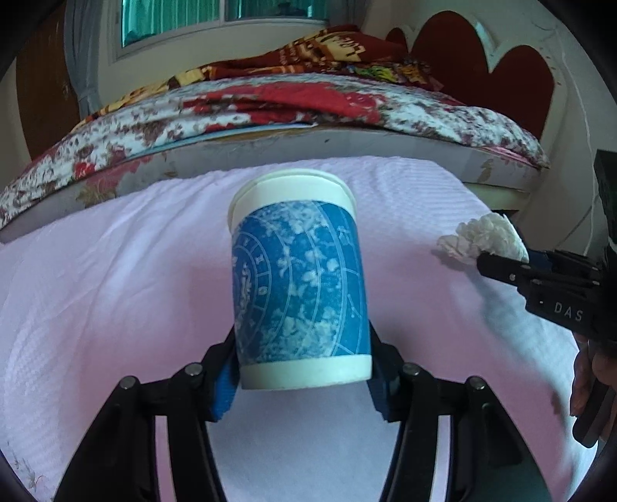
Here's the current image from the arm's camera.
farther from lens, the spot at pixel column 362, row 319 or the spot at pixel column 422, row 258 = The spot at pixel column 422, row 258
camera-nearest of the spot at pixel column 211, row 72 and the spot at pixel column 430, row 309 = The spot at pixel column 430, row 309
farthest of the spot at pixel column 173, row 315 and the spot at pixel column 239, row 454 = The spot at pixel column 173, row 315
